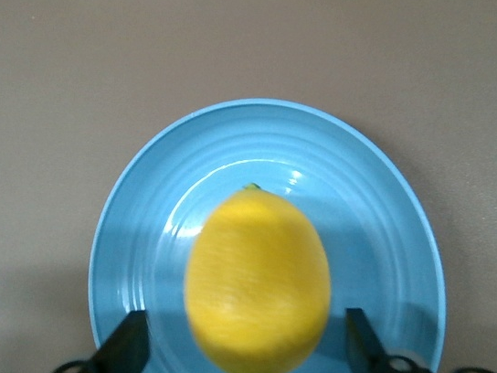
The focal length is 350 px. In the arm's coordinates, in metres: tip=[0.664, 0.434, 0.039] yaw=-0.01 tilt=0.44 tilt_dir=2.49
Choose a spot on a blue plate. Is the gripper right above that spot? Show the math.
Blue plate: pixel (290, 148)
Where the gripper would land: (247, 315)
Error right in the image ≈ 0.017 m
Error up in the image ≈ 0.082 m
Image right, in the arm's axes = (cos(yaw), sin(yaw)) = (cos(-0.01), sin(-0.01)) = (1.000, -0.010)
Image up, in the arm's axes = (-sin(yaw), cos(yaw)) = (0.010, 1.000)
Move = error right · image right + error up · image up = 0.017 · (1.000, -0.010) + 0.082 · (0.010, 1.000) = (0.018, 0.082) m
New position = tip + move = (0.664, 0.434) + (0.018, 0.082) = (0.682, 0.516) m
Distance to move = √(0.018² + 0.082²) = 0.084 m
Lined up (within 0.02 m)? 0.084 ≥ 0.02, so no
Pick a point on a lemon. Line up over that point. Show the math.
Lemon: pixel (257, 274)
Where the gripper would land: (247, 315)
Error right in the image ≈ 0.016 m
Error up in the image ≈ 0.022 m
Image right, in the arm's axes = (cos(yaw), sin(yaw)) = (cos(-0.01), sin(-0.01)) = (1.000, -0.010)
Image up, in the arm's axes = (-sin(yaw), cos(yaw)) = (0.010, 1.000)
Move = error right · image right + error up · image up = 0.016 · (1.000, -0.010) + 0.022 · (0.010, 1.000) = (0.016, 0.022) m
New position = tip + move = (0.664, 0.434) + (0.016, 0.022) = (0.680, 0.456) m
Distance to move = √(0.016² + 0.022²) = 0.027 m
Lined up already (within 0.02 m)? 0.027 ≥ 0.02, so no
